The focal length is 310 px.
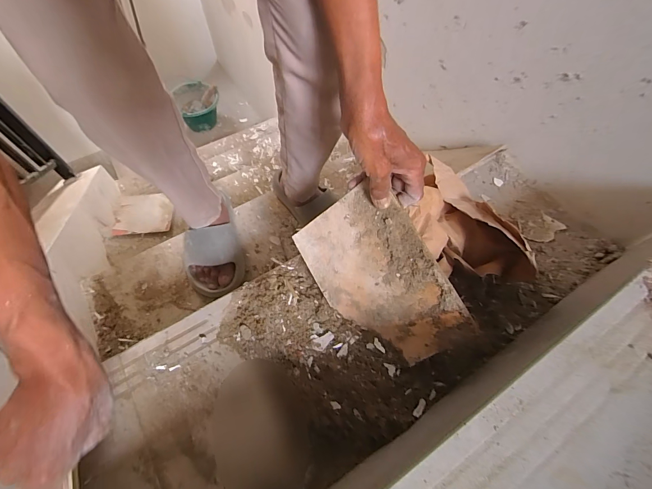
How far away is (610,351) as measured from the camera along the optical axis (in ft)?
0.90

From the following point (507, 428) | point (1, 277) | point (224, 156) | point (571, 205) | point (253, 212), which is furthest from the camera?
point (224, 156)

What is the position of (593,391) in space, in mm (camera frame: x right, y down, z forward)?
(221, 121, 259)

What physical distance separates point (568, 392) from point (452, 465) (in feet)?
0.38

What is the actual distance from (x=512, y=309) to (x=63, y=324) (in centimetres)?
53.2

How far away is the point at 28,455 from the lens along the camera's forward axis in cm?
24.3

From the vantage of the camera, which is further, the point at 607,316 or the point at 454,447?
the point at 607,316

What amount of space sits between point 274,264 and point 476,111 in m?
0.52

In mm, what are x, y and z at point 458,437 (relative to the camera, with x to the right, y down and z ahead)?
(103, 150, 244)

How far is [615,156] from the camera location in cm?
49.1

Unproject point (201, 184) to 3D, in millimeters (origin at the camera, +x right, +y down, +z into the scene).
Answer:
(-222, -107, 558)

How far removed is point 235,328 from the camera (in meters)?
0.45

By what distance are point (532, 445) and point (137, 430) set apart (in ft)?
1.40

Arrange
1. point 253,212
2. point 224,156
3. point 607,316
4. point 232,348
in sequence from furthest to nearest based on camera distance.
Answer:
point 224,156 → point 253,212 → point 232,348 → point 607,316

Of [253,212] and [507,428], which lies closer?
[507,428]

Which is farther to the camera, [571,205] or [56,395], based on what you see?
[571,205]

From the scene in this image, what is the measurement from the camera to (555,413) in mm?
254

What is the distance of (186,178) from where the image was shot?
19.86 inches

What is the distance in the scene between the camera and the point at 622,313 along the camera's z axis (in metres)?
0.29

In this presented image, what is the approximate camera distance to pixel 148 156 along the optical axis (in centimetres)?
40.8

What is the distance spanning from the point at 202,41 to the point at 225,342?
2088mm

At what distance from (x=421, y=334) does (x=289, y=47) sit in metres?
0.37

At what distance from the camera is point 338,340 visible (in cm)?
39.6
